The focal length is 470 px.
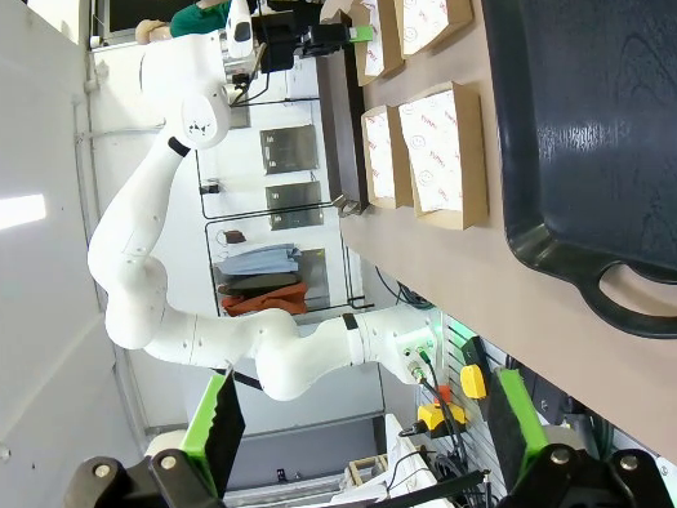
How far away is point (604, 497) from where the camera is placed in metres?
0.08

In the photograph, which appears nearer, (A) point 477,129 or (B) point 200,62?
(A) point 477,129

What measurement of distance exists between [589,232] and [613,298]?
49 millimetres

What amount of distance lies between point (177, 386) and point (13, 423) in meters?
2.36

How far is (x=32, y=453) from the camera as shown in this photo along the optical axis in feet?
7.53

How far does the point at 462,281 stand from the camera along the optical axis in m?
0.53

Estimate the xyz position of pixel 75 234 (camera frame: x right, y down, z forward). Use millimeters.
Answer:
(-2334, -174, 3702)

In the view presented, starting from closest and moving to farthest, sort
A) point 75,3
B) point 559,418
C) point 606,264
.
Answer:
point 606,264, point 559,418, point 75,3

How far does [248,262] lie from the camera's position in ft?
14.69

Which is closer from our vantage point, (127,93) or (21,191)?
(21,191)

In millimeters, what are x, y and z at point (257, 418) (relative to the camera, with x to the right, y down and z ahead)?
(-816, 1636, 4428)

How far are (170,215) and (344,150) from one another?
3837 mm

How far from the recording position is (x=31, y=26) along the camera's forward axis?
2849 millimetres

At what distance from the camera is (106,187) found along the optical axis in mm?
4301

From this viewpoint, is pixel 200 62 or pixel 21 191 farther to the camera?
pixel 21 191

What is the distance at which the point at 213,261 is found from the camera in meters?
4.46

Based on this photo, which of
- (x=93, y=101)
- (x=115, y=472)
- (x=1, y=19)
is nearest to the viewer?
(x=115, y=472)

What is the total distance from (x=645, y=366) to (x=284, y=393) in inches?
30.42

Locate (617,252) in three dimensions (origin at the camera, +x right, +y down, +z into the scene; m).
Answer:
(0.181, -0.001, 0.267)

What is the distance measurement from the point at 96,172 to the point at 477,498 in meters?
4.62

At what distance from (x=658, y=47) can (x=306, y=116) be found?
443.5cm

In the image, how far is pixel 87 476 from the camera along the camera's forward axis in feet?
0.29

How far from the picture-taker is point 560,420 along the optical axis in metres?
0.56
